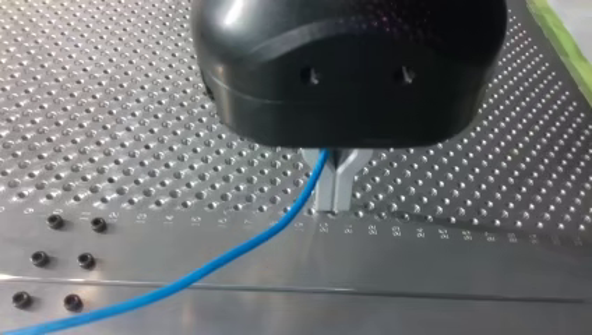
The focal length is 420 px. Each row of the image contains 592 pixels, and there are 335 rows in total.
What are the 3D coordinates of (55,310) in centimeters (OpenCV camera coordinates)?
(-15.5, 8.2, 26.8)

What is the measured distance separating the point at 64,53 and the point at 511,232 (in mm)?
460

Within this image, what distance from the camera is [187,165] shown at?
14.21 inches

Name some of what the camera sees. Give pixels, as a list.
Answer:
- blue cable [231, 254]

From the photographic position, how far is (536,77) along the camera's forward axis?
1.733ft

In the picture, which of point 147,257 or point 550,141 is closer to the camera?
point 147,257

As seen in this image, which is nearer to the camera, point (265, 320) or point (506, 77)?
point (265, 320)

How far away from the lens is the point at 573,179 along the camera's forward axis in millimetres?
415

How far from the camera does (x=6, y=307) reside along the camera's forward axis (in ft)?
0.869

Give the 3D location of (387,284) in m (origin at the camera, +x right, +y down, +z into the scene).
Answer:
(0.064, 0.076, 0.312)

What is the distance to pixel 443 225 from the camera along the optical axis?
0.355 meters

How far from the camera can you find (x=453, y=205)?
1.215ft

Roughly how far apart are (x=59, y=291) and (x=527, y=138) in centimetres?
44.4

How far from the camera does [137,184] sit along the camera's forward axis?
0.344 meters

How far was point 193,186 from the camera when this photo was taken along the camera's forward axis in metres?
0.347

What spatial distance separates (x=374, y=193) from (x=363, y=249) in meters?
0.060

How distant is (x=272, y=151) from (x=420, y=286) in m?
0.171

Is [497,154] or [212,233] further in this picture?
[497,154]
